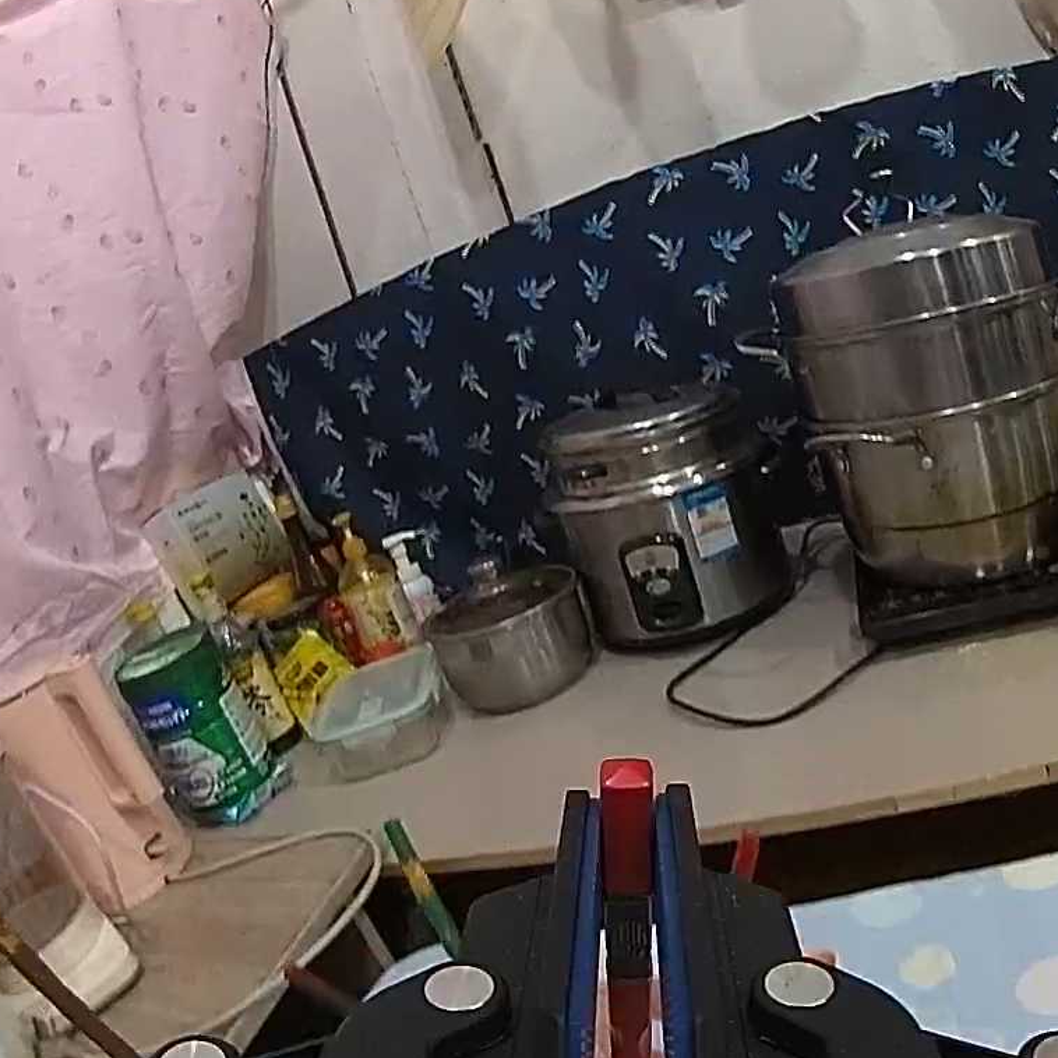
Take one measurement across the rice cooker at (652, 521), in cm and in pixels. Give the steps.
True size ≈ 22.2 cm
Opposite edges: (565, 544), (761, 494)
Size in the image = √((761 - 565)² + (544 - 494)²) = 202 px
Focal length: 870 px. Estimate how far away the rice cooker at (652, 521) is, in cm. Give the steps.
Distance from the camera = focal length · true size / size in the image = 870 · 22.2 / 202 = 95.6 cm
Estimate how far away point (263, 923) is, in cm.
63.9
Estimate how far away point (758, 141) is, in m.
0.963
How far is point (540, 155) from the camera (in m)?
1.130
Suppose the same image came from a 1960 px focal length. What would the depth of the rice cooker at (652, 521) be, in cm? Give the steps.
Distance from the camera = focal length · true size / size in the image = 1960 · 22.2 / 202 = 215.4 cm
